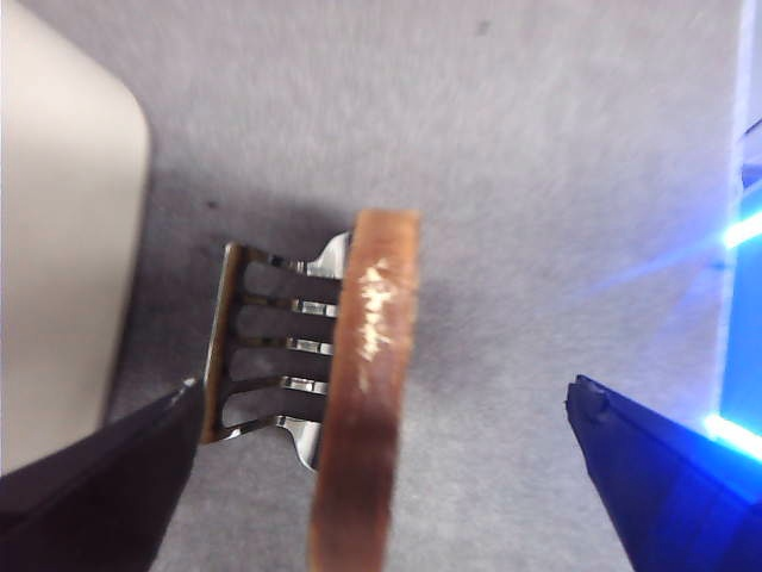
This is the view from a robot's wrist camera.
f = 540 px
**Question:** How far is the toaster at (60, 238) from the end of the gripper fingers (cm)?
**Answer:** 15.8 centimetres.

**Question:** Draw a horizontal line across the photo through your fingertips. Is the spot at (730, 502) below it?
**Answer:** Yes.

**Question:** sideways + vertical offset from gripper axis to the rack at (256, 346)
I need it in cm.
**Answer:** Left 6.8 centimetres and down 5.4 centimetres.

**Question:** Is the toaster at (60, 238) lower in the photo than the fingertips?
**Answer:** No.

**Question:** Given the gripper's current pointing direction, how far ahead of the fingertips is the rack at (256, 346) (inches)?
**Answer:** 5.3 inches.

